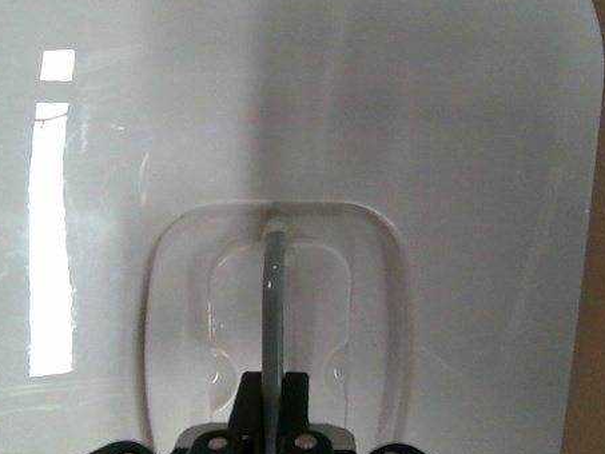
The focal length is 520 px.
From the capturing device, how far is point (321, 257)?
200mm

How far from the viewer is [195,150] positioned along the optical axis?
0.602ft

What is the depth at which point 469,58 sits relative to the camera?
7.33 inches

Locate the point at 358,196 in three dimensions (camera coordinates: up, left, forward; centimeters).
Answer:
(1.1, -2.1, 19.5)

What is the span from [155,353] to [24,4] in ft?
0.427

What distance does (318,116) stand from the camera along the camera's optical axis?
0.609 ft

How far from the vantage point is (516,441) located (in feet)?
0.745

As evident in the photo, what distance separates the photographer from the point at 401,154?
0.632 ft

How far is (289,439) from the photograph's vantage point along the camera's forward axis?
121mm

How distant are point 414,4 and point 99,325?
0.163 m

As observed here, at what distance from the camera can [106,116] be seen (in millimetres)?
178

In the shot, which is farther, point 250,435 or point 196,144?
point 196,144

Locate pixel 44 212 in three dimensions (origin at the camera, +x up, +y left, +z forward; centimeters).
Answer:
(0.5, 9.1, 18.2)

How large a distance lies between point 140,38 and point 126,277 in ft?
0.280

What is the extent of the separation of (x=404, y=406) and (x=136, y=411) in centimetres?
10.6

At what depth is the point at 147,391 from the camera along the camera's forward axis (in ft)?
0.660

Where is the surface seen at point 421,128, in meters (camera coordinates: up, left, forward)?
(0.037, -0.044, 0.191)

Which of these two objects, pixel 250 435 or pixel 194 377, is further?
pixel 194 377

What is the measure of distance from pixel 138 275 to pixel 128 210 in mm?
25

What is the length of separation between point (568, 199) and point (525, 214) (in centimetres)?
1.8

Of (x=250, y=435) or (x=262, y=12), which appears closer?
(x=250, y=435)
